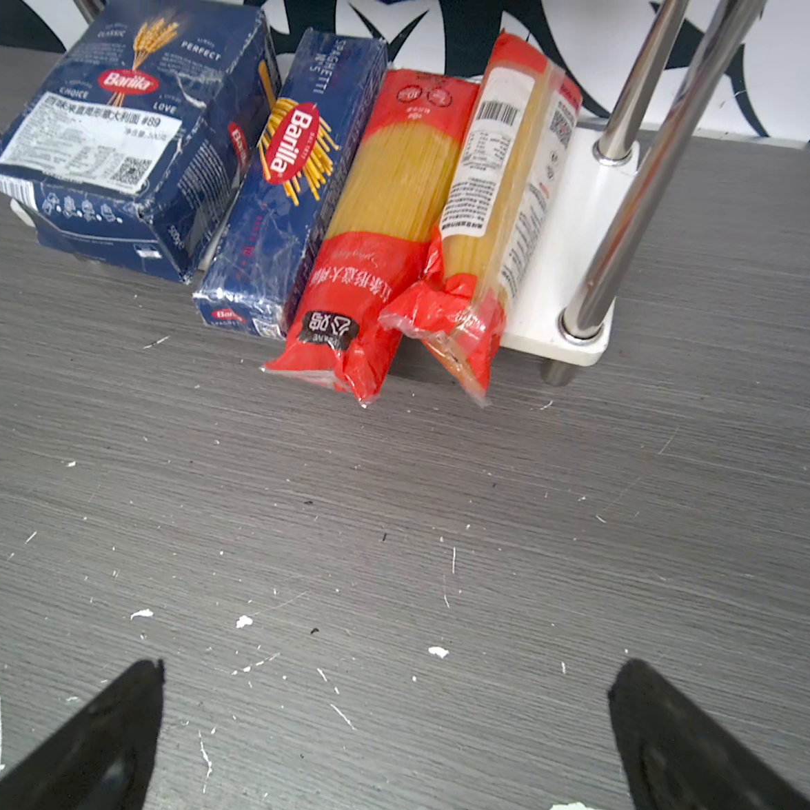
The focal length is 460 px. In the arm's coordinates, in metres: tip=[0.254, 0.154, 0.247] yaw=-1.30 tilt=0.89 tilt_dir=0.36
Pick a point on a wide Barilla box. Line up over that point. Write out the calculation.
Wide Barilla box: pixel (125, 136)
Where the gripper would land: (428, 651)
Gap right in the image ≈ -0.191 m
Gap up in the image ≈ 0.305 m
Image right, in the arm's axes = (cos(yaw), sin(yaw)) = (cos(-1.30), sin(-1.30)) = (0.267, -0.964)
Image up, in the arm's axes = (-sin(yaw), cos(yaw)) = (0.964, 0.267)
Move = gap right × image right + gap up × image up = -0.191 × (0.267, -0.964) + 0.305 × (0.964, 0.267) = (0.243, 0.266) m
Goal = tip + move = (0.254, 0.154) + (0.243, 0.266) = (0.497, 0.420) m
Distance to move = √(0.243² + 0.266²) = 0.360 m
Lined up to begin with (within 0.02 m)? 0.360 ≥ 0.02, so no
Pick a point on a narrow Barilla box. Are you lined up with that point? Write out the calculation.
Narrow Barilla box: pixel (281, 200)
Where the gripper would land: (428, 651)
Gap right in the image ≈ -0.087 m
Gap up in the image ≈ 0.267 m
Image right, in the arm's axes = (cos(yaw), sin(yaw)) = (cos(-1.30), sin(-1.30)) = (0.267, -0.964)
Image up, in the arm's axes = (-sin(yaw), cos(yaw)) = (0.964, 0.267)
Move = gap right × image right + gap up × image up = -0.087 × (0.267, -0.964) + 0.267 × (0.964, 0.267) = (0.234, 0.155) m
Goal = tip + move = (0.254, 0.154) + (0.234, 0.155) = (0.488, 0.309) m
Distance to move = √(0.234² + 0.155²) = 0.281 m
Lined up (within 0.02 m)? 0.281 ≥ 0.02, so no
